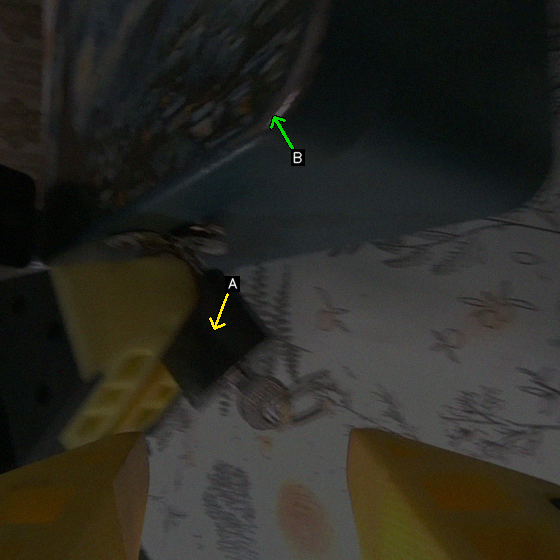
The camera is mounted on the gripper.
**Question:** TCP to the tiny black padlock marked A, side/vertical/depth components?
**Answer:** 9 millimetres to the left, then 5 millimetres up, then 42 millimetres forward

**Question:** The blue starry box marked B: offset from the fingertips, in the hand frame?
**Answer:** 3 millimetres to the right, then 65 millimetres up, then 2 millimetres back

